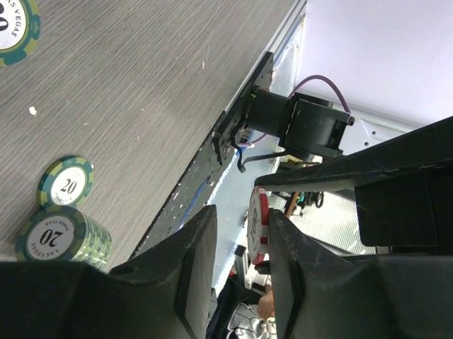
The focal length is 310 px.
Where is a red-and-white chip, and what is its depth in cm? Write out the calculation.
Location: (259, 200)
Edges: (256, 264), (259, 187)
Size in the image = sqrt((259 - 256)^2 + (264 - 187)^2) = 77 px
Actual size ≈ 3.7 cm
Distance from the camera = focal length * actual size / size in the image = 310 * 3.7 / 77 = 14.9 cm
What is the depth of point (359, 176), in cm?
15.1
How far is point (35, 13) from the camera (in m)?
0.140
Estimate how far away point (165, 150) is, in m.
0.304
